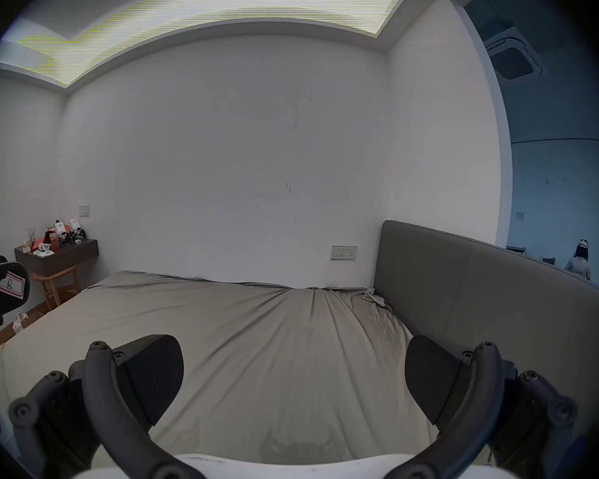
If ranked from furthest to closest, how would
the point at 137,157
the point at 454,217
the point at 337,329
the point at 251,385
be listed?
the point at 137,157, the point at 337,329, the point at 454,217, the point at 251,385

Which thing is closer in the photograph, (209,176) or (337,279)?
(209,176)

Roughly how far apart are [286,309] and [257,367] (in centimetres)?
43.7

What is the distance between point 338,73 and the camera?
1.07 m

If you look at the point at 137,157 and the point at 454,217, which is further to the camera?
the point at 137,157

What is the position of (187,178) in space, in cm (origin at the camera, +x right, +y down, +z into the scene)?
(-72.1, -40.2, 113.0)

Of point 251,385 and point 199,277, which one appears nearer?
point 251,385

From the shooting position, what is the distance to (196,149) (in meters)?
1.10

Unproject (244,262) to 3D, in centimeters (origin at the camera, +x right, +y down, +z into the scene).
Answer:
(-36.0, 15.3, 127.5)

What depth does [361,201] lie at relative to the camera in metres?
1.26

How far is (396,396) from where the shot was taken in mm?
473

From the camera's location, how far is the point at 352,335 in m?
0.83

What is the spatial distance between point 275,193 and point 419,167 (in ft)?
2.84

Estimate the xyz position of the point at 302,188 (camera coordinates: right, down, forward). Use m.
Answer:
(0.018, -0.317, 1.217)

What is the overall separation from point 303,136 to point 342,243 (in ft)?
2.42

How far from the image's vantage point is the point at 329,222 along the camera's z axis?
127.5 centimetres

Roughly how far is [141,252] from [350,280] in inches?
61.53

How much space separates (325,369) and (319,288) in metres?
0.74

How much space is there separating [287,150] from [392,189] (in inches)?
29.28

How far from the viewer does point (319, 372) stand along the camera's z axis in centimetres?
60.5

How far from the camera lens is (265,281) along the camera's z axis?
51.73 inches

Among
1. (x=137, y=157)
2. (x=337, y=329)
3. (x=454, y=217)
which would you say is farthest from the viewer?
(x=137, y=157)

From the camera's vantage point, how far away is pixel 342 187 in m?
1.24
